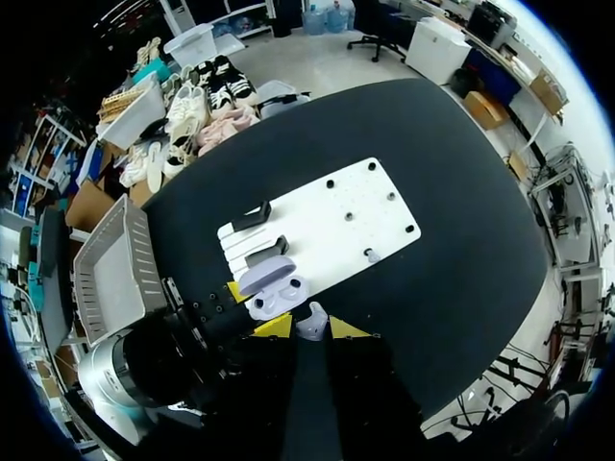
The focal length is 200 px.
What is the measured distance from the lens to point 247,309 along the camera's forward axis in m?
0.291

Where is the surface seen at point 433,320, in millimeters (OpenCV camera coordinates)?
(206, 134, 278)

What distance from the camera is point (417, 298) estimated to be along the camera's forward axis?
28.6 cm

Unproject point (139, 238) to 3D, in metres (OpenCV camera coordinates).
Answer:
(-0.333, -0.005, 0.289)

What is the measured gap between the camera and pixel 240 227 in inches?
11.35

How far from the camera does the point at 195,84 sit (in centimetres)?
67.0

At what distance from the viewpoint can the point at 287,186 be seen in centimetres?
32.8

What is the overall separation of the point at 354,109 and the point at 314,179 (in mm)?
197

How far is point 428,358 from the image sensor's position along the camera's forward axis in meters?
0.266

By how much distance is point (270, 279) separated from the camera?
149 mm

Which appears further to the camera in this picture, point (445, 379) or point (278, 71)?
point (278, 71)

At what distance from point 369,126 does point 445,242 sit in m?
0.264

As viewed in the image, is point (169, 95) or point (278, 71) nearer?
point (169, 95)

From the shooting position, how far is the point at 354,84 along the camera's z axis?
51.96 inches

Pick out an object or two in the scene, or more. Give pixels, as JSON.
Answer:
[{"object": "small pale earbud", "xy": [311, 323]}]

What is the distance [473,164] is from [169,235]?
2.167ft

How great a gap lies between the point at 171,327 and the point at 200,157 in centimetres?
35.0

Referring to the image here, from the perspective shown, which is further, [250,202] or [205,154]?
[205,154]
